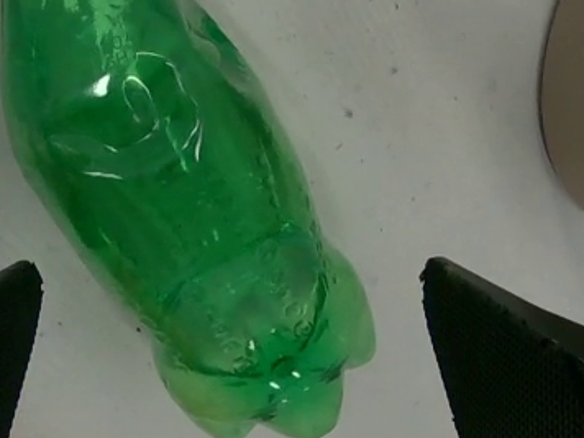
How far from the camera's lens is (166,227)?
13.9 cm

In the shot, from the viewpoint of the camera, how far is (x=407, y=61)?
21.0cm

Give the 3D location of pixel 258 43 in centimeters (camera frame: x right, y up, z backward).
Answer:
(-1.0, 5.2, -18.7)

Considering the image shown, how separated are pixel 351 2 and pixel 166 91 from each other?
88 mm

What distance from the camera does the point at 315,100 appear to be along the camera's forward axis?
0.663ft

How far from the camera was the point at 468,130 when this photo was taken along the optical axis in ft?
0.761

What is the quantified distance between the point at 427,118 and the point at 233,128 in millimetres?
104

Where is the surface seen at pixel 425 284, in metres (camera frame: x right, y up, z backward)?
(0.030, -0.015, -0.152)

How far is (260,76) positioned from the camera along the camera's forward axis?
0.191 m

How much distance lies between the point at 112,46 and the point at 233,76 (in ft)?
0.093

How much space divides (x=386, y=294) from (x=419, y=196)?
0.040m

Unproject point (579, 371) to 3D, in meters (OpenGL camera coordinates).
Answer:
(0.036, -0.019, -0.085)

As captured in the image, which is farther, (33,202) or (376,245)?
(376,245)

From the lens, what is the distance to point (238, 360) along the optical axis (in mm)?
159

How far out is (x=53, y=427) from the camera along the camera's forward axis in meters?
0.211

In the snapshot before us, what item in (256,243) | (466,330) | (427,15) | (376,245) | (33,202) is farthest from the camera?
(376,245)

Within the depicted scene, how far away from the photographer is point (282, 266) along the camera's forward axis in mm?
155

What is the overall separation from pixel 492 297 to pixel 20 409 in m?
0.157

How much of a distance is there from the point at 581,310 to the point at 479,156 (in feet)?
0.348

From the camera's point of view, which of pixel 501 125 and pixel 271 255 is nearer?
pixel 271 255

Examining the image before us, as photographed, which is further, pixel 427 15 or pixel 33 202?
pixel 427 15

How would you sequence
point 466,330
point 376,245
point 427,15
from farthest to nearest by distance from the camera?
1. point 376,245
2. point 427,15
3. point 466,330

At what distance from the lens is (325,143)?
21.0 cm
